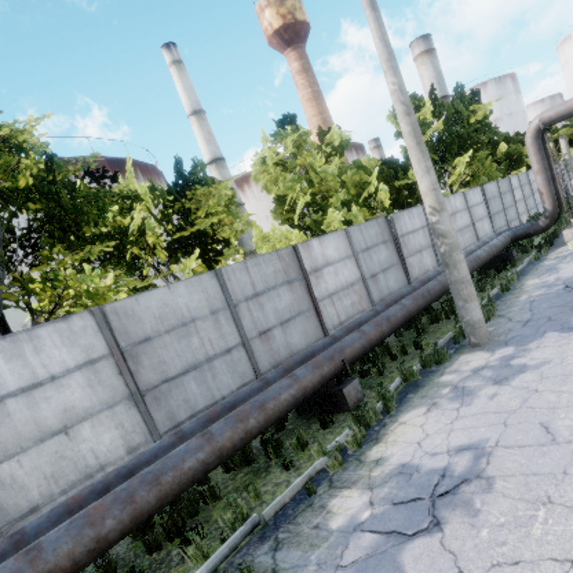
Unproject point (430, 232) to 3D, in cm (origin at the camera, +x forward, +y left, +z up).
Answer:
(1914, -643, 238)

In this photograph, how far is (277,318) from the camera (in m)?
12.0

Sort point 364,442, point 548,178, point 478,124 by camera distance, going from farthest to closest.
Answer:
1. point 478,124
2. point 548,178
3. point 364,442

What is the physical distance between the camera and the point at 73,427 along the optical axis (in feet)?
27.0

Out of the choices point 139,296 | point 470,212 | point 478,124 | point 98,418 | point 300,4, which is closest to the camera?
point 98,418

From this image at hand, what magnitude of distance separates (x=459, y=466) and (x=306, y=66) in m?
78.0

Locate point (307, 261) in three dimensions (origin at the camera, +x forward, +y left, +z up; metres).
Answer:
(13.48, -0.71, 0.73)

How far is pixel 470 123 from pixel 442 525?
27.0 m

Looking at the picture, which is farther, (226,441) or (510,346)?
(510,346)

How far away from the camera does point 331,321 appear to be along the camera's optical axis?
1355 cm

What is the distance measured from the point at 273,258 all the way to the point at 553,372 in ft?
25.1

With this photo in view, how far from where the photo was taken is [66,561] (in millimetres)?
4975

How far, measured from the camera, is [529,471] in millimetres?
4539

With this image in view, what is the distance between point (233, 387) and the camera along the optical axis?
10556 millimetres

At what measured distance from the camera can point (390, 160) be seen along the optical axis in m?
22.9

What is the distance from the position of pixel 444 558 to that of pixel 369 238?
42.8 feet

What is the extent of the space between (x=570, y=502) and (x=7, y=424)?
26.8 feet

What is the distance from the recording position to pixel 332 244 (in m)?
14.5

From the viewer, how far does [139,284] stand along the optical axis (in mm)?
12578

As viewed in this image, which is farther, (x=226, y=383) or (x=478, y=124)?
(x=478, y=124)

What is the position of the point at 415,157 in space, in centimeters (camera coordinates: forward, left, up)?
(931, -276, 269)

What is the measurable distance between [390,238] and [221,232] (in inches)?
251

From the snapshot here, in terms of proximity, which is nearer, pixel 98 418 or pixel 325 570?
pixel 325 570
